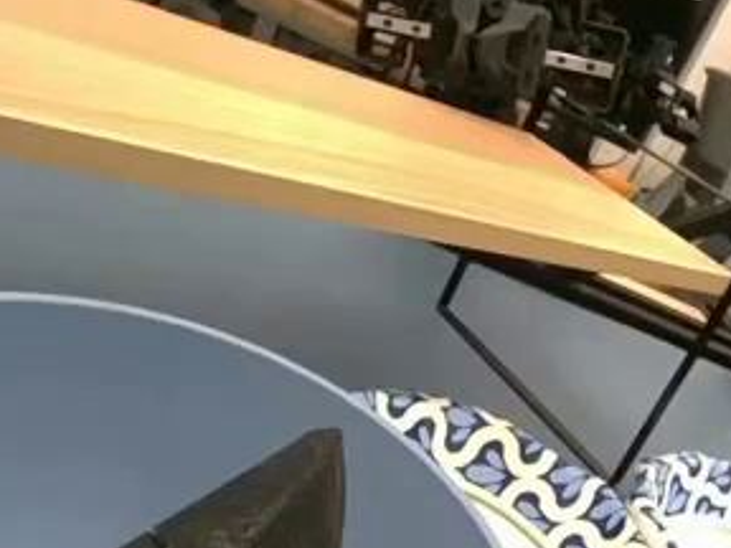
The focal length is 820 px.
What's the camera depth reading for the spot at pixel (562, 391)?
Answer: Approx. 22.0 inches
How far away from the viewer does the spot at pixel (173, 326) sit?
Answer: Approx. 7.9 inches
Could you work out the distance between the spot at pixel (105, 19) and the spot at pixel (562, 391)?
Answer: Approx. 14.6 inches
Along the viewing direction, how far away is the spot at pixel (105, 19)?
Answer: Approx. 13.2 inches
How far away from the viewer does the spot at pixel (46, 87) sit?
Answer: Approx. 9.3 inches
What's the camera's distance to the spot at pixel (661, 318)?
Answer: Approx. 30.7 inches
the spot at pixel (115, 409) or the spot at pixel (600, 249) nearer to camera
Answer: The spot at pixel (115, 409)
